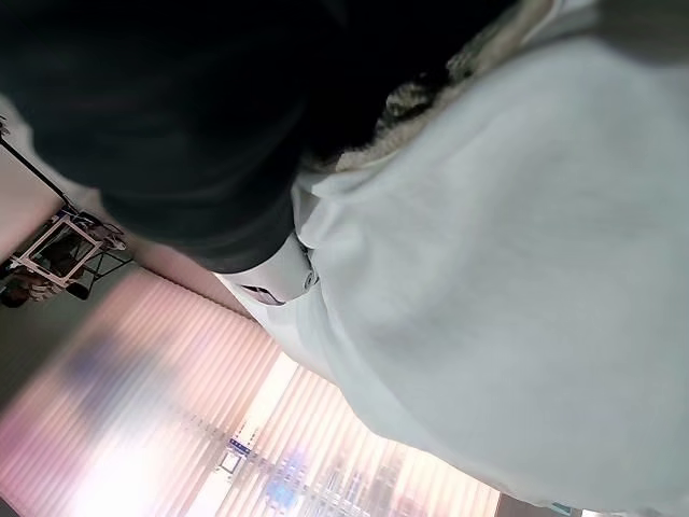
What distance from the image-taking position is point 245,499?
154.4 centimetres

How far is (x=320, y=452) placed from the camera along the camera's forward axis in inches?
63.27

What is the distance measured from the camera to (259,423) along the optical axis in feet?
5.606

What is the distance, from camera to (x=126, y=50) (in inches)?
4.09

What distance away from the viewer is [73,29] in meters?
0.097

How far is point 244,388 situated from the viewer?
5.941 ft
